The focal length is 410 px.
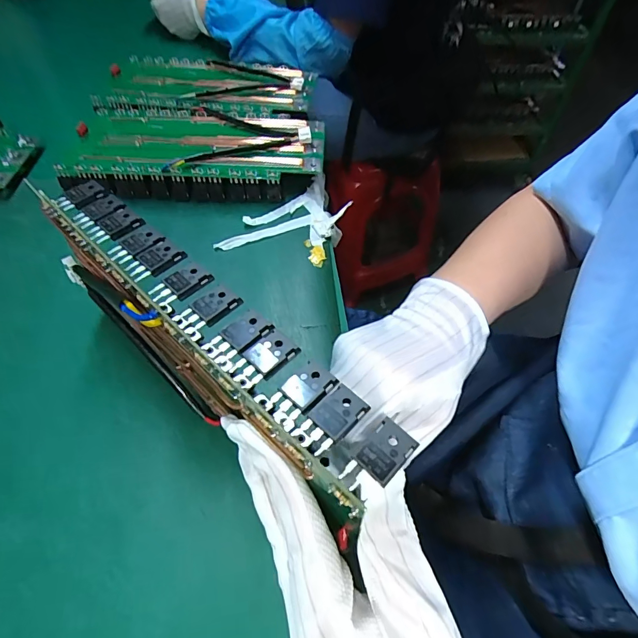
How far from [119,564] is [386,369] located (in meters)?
0.199

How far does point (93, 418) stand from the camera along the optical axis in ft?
0.986

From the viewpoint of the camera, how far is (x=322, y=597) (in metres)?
0.167

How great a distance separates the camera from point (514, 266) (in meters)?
0.314

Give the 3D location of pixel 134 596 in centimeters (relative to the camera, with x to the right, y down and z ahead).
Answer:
(-10.7, 16.2, 23.6)

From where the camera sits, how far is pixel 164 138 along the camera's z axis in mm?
461

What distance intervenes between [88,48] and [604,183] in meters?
1.022

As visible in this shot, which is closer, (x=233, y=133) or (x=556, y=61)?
(x=233, y=133)

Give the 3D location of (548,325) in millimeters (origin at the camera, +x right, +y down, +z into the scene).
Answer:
(271, 8, 479)

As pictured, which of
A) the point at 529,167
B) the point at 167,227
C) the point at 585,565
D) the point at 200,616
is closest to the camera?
the point at 200,616

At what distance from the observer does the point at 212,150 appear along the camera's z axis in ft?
1.467

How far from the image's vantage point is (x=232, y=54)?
25.25 inches

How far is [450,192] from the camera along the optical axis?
1.463 m

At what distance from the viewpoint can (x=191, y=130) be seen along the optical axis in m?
0.473

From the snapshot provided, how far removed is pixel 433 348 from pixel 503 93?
1.487 metres

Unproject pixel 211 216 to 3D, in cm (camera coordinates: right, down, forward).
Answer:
(-11.5, -10.9, 43.1)

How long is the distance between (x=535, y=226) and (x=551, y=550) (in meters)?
0.247

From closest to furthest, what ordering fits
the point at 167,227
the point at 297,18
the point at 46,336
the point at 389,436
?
the point at 389,436, the point at 46,336, the point at 167,227, the point at 297,18

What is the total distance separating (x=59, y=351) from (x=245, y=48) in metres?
0.547

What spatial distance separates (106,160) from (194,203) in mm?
99

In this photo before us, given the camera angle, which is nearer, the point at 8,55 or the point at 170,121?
the point at 170,121

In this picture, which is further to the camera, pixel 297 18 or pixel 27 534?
pixel 297 18

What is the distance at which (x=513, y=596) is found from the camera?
30.2 centimetres
